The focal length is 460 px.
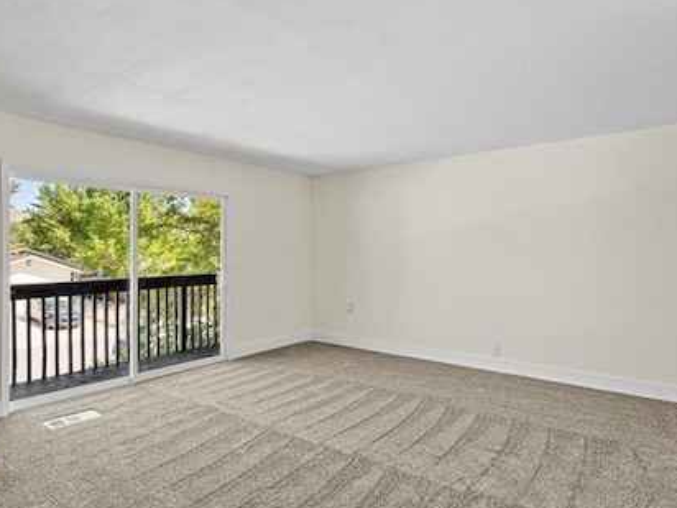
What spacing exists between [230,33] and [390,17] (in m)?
0.75

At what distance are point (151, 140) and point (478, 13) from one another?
310cm

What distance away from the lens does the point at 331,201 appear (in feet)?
20.8

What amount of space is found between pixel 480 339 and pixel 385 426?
7.26 feet

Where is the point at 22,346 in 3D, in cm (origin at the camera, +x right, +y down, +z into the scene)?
(-295, 86, 386)

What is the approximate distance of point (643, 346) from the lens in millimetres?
4490

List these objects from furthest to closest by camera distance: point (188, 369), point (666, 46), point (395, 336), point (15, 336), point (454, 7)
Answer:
point (395, 336) → point (188, 369) → point (15, 336) → point (666, 46) → point (454, 7)

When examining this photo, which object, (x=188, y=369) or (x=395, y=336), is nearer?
(x=188, y=369)

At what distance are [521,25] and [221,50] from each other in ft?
4.82

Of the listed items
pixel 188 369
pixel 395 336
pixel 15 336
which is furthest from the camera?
pixel 395 336

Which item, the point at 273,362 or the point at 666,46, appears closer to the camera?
the point at 666,46

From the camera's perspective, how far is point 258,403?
3712mm

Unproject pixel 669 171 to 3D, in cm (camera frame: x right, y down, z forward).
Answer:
(274, -70, 438)

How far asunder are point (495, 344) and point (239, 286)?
9.40 ft

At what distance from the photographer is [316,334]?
646 centimetres

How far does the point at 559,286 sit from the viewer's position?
15.9 feet

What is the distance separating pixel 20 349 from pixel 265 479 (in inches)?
114

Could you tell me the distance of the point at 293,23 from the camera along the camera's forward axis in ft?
6.95

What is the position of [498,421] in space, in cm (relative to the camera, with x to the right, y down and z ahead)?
(115, 124, 364)

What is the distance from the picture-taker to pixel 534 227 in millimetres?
4968

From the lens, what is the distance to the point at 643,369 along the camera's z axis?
177 inches

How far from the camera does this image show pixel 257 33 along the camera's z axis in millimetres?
2187

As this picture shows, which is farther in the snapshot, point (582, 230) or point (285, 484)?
point (582, 230)
